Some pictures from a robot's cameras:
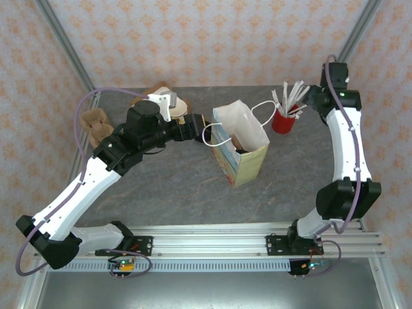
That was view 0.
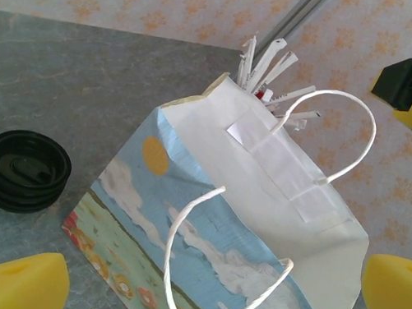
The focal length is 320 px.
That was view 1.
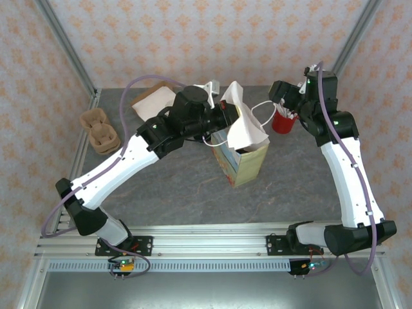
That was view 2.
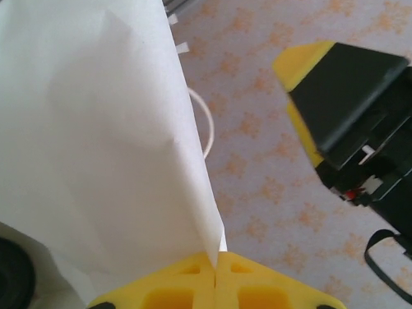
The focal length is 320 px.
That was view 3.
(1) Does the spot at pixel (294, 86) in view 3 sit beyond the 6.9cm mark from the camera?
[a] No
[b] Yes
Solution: b
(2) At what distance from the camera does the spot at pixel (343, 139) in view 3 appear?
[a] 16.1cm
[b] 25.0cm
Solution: a
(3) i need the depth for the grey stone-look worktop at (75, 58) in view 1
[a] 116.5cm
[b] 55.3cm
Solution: b
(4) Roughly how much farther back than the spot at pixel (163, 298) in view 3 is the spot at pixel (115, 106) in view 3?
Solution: 2.7cm
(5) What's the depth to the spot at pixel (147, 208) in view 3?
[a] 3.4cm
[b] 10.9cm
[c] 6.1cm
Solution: b
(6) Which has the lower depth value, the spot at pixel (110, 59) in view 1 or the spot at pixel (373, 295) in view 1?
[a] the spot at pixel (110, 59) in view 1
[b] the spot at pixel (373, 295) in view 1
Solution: b
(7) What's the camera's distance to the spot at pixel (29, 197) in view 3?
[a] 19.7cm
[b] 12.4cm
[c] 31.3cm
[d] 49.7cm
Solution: b
